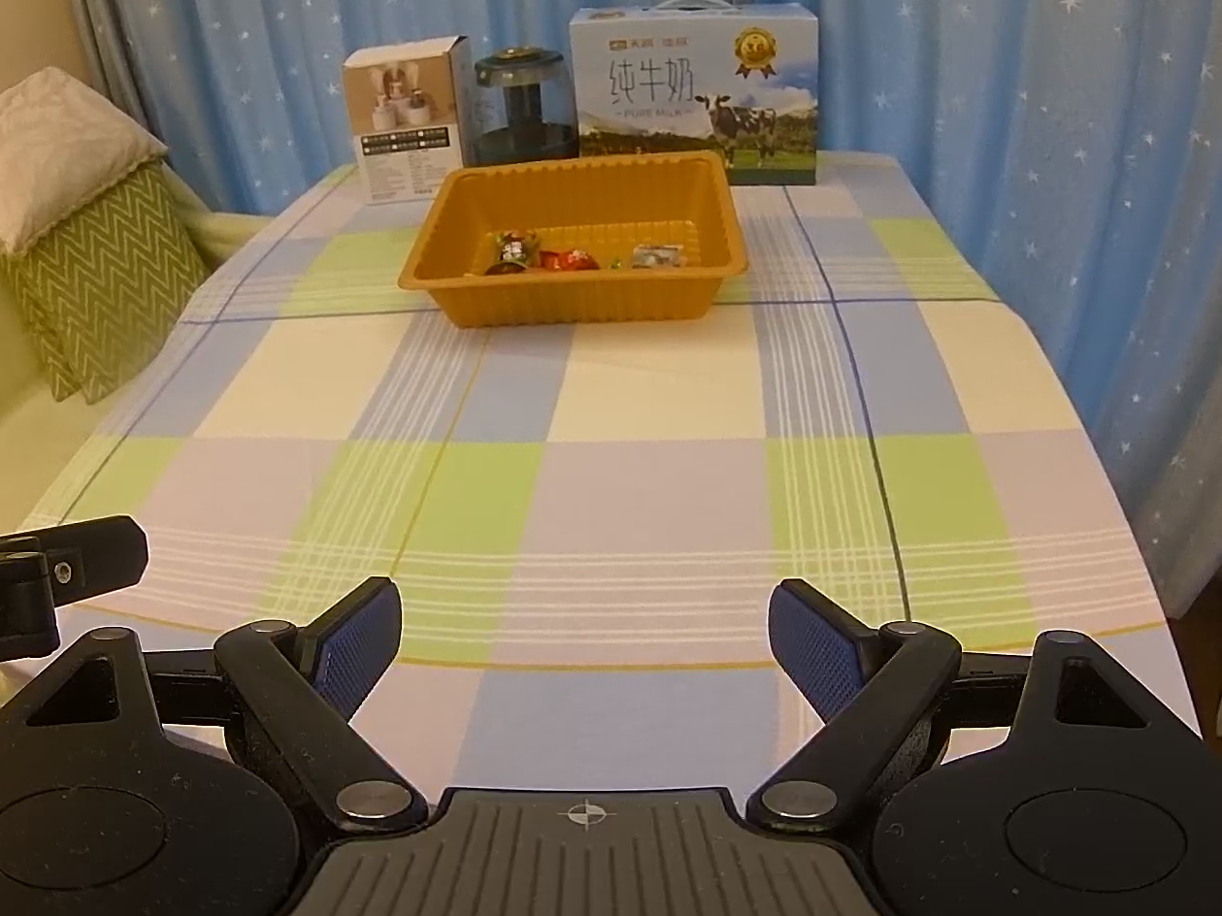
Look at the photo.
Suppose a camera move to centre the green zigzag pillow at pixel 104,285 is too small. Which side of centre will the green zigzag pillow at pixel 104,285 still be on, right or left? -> left
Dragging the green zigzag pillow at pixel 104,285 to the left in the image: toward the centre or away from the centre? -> away from the centre
